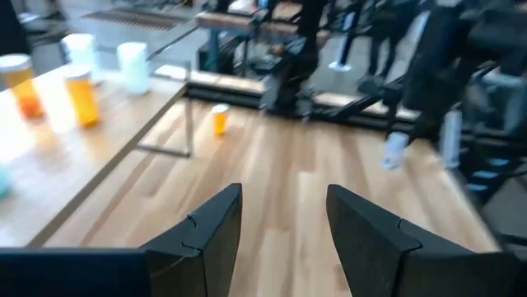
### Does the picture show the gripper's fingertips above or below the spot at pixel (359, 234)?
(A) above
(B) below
(A)

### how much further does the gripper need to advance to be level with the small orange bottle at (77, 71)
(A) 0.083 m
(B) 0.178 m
(B)

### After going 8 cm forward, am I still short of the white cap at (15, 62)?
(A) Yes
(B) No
(A)

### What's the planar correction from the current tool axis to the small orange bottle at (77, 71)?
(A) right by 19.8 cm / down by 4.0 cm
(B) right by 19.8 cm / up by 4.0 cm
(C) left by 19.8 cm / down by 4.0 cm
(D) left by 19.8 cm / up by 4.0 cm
(D)

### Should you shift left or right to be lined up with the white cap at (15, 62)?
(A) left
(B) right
(A)

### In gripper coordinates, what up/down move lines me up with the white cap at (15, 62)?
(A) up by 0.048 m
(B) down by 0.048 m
(A)

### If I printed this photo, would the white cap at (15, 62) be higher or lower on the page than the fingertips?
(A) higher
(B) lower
(A)

